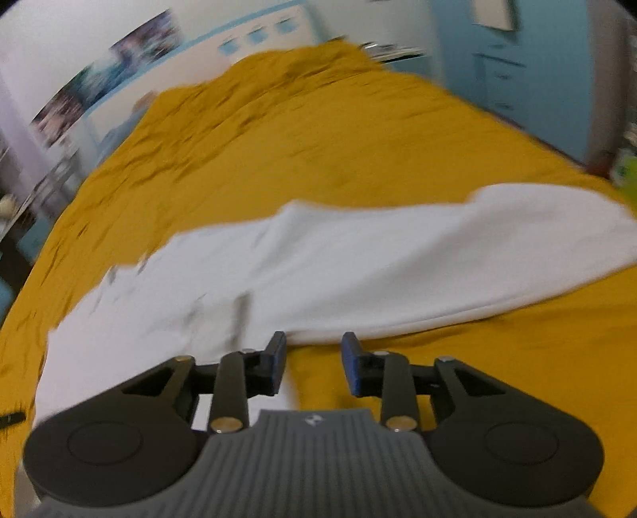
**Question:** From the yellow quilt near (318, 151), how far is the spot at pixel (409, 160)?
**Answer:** That's roughly 17.3 centimeters.

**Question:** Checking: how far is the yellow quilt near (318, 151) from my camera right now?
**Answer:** The depth is 49.1 centimeters.

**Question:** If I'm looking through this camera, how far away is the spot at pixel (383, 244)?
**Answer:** Approximately 28.5 centimeters.

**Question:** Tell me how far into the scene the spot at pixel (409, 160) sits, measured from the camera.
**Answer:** I'd estimate 38.7 centimeters.

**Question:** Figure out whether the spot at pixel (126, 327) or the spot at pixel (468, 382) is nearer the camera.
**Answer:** That would be the spot at pixel (468, 382).

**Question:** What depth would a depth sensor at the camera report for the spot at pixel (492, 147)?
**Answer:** 35.0 centimeters.

